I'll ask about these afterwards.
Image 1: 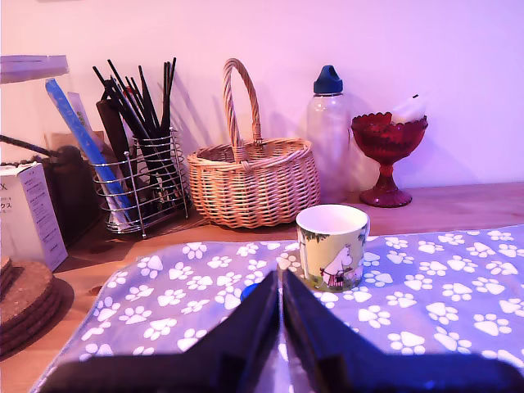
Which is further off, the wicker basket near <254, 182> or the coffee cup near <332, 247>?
That would be the wicker basket.
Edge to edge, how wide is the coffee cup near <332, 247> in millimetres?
70 millimetres wide.
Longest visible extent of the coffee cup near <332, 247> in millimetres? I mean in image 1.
Approximately 103 millimetres.
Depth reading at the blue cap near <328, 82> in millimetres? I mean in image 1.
Maybe 636 millimetres.
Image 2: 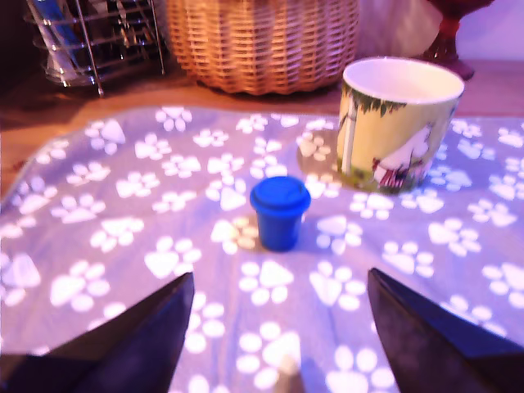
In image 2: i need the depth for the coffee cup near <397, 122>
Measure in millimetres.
Roughly 241 millimetres from the viewpoint.
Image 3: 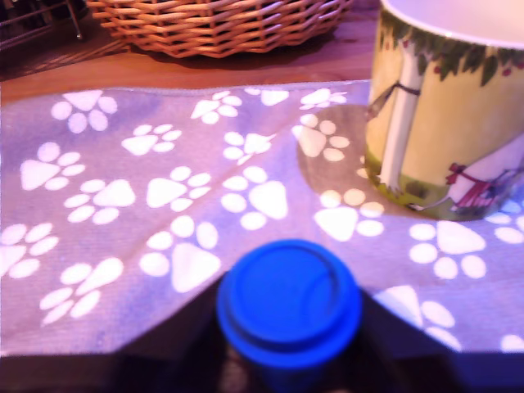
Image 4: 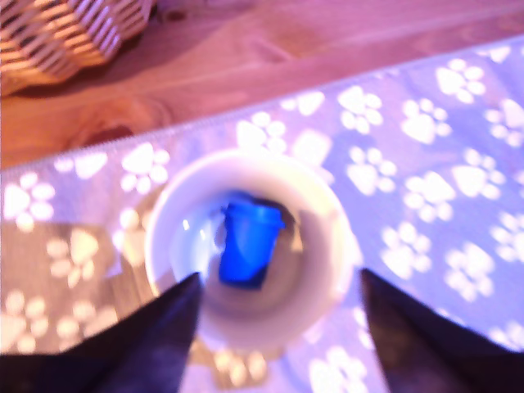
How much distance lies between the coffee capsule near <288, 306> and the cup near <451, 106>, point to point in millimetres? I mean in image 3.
roughly 89 millimetres
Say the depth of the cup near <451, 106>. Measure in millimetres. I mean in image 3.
Roughly 125 millimetres.
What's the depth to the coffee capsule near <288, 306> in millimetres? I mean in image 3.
It's roughly 90 millimetres from the lens.
